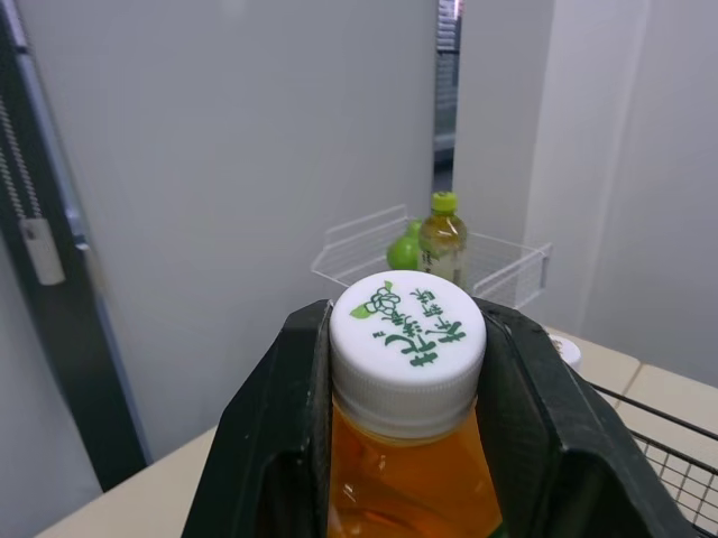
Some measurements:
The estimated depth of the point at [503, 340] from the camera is 0.078 m.
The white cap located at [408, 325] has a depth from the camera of 0.085 m.
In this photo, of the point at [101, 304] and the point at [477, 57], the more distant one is the point at [477, 57].
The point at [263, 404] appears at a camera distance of 0.065 m.
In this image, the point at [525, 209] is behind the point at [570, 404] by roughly 0.880 m.
